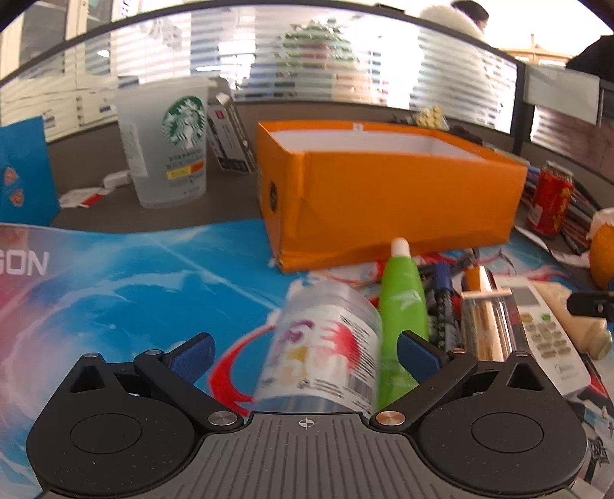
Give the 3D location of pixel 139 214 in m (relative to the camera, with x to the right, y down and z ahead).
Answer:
(-0.232, -0.069, 0.342)

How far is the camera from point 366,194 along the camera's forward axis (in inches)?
8.27

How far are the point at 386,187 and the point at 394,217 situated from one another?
0.095 ft

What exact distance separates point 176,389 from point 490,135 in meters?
0.78

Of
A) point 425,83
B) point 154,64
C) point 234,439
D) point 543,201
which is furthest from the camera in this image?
point 425,83

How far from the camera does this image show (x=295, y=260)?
0.761 ft

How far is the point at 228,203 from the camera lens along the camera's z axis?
1.201ft

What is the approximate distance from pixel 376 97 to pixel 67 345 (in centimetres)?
60.9

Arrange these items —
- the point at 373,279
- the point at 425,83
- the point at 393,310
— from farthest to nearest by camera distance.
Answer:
1. the point at 425,83
2. the point at 373,279
3. the point at 393,310

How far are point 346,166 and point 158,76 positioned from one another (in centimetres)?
45.7

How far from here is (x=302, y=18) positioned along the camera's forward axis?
0.38 meters

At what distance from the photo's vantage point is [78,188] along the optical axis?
0.46 metres

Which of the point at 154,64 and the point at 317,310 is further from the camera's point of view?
the point at 154,64

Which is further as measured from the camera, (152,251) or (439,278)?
(152,251)

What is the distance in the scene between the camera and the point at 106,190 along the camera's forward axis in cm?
43.4

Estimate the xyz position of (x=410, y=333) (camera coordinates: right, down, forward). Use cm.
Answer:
(4.7, 3.2, 12.4)

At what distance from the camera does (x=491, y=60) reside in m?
0.45

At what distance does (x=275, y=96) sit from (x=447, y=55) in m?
0.39

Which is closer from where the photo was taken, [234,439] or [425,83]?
[234,439]

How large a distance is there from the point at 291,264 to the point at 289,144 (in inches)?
7.80

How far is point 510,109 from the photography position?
20.70 inches

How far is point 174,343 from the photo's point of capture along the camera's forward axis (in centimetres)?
17.3

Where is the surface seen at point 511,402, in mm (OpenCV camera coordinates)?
(54, 36, 56)
